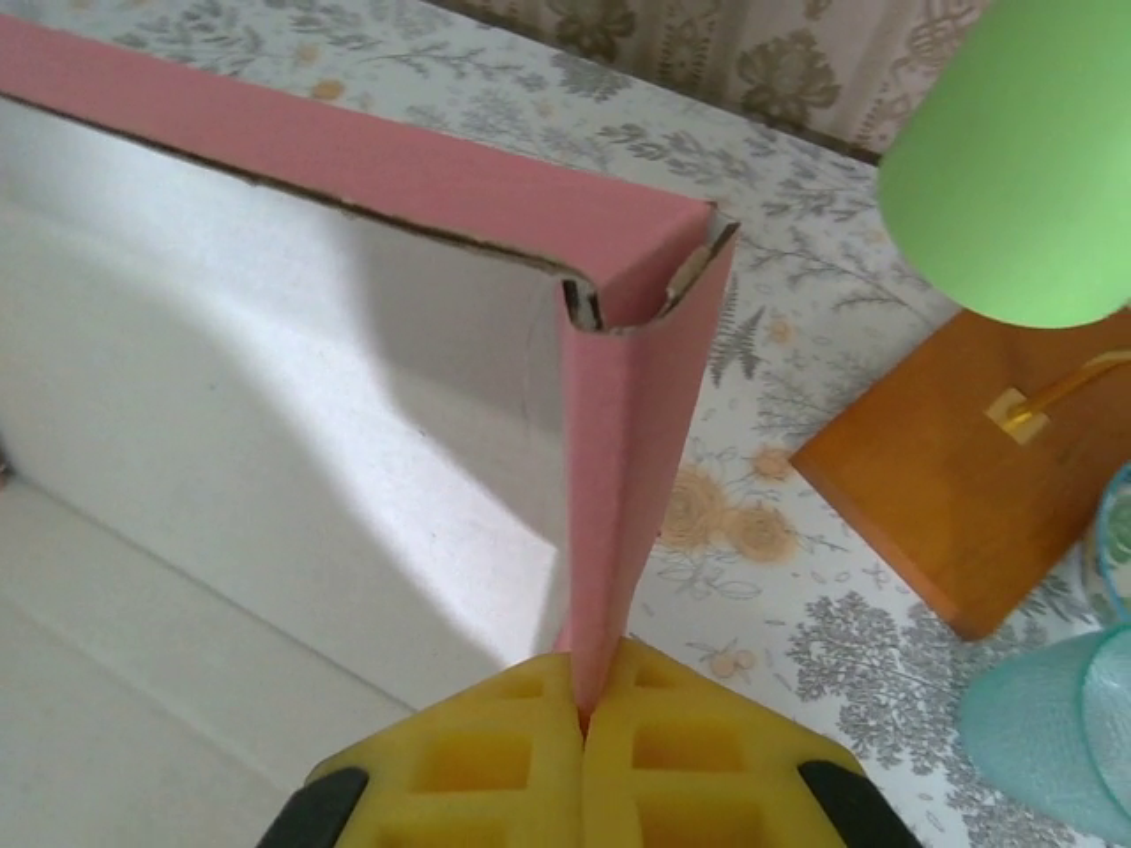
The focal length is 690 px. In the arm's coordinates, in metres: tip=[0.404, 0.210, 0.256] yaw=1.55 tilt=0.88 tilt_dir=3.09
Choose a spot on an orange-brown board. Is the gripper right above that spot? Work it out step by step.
Orange-brown board: at (967, 511)
Where the gripper would land: (562, 731)
Error right in the image ≈ 0.201 m
Error up in the image ≈ 0.093 m
Image right, in the arm's axes = (cos(yaw), sin(yaw)) = (cos(1.55), sin(1.55)) = (0.021, 1.000)
Image up, in the arm's axes = (-sin(yaw), cos(yaw)) = (-1.000, 0.021)
Move = error right × image right + error up × image up = 0.201 × (0.021, 1.000) + 0.093 × (-1.000, 0.021) = (-0.089, 0.203) m
Goal = tip + move = (0.404, 0.210) + (-0.089, 0.203) = (0.315, 0.413) m
Length of the move = √((-0.089)² + 0.203²) = 0.222 m
Lined up (within 0.02 m)? 0.222 ≥ 0.02, so no
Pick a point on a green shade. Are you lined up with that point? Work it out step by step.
Green shade: at (1008, 172)
Where the gripper would land: (562, 731)
Error right in the image ≈ 0.112 m
Error up in the image ≈ 0.119 m
Image right, in the arm's axes = (cos(yaw), sin(yaw)) = (cos(1.55), sin(1.55)) = (0.021, 1.000)
Image up, in the arm's axes = (-sin(yaw), cos(yaw)) = (-1.000, 0.021)
Move = error right × image right + error up × image up = 0.112 × (0.021, 1.000) + 0.119 × (-1.000, 0.021) = (-0.117, 0.114) m
Goal = tip + move = (0.404, 0.210) + (-0.117, 0.114) = (0.287, 0.324) m
Length of the move = √((-0.117)² + 0.114²) = 0.163 m
Lined up (within 0.02 m)? 0.163 ≥ 0.02, so no
